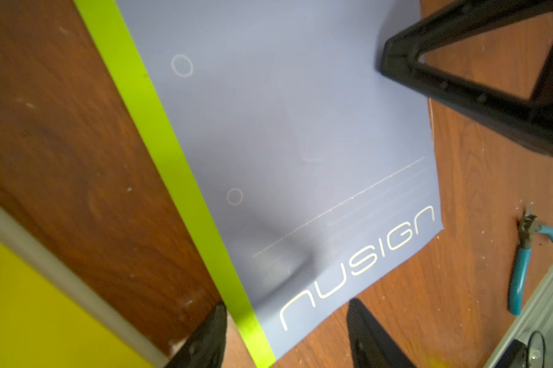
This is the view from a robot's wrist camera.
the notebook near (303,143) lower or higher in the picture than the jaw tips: higher
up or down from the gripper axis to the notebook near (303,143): up
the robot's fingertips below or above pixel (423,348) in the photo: above
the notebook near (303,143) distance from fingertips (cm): 7
